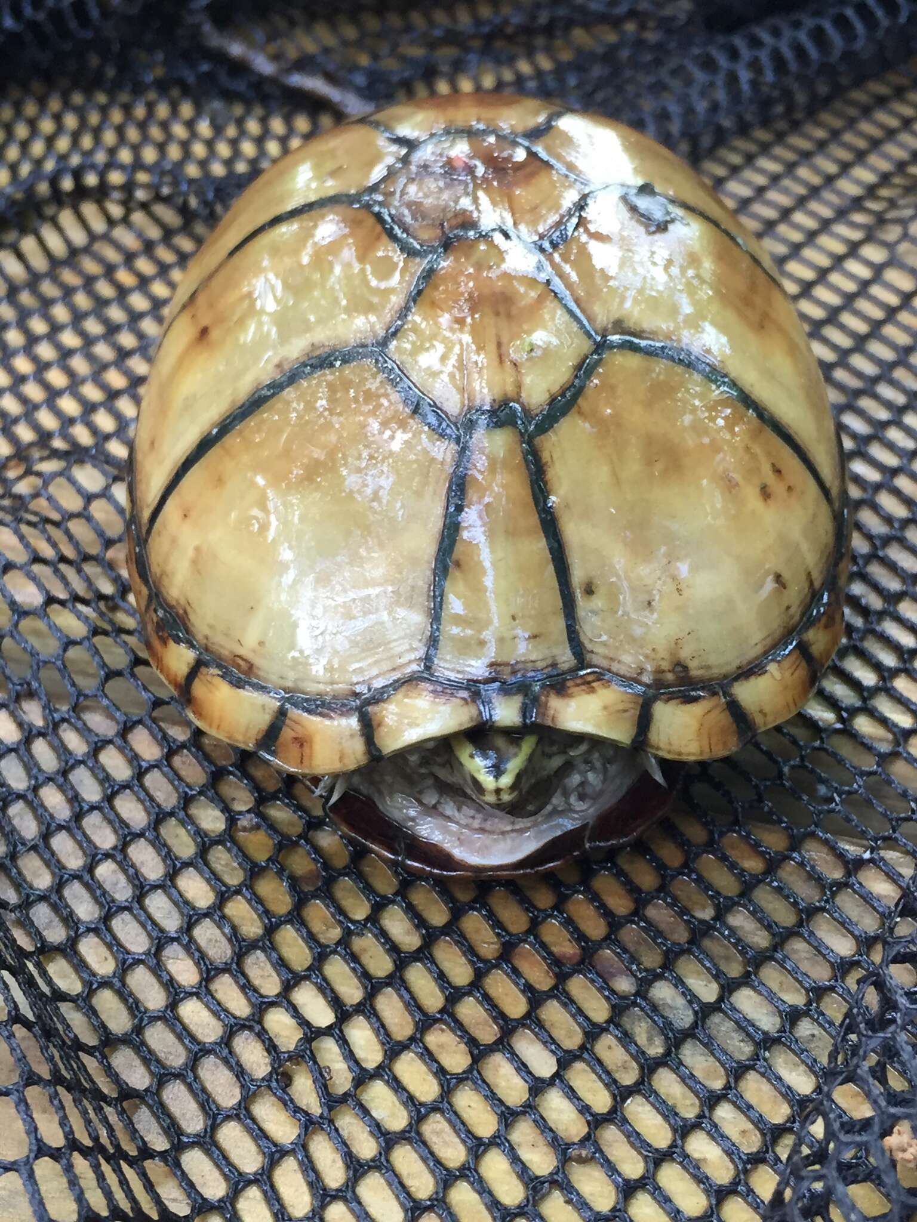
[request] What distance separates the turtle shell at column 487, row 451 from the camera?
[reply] 14.0 cm
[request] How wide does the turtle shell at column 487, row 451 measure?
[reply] 7.3 cm
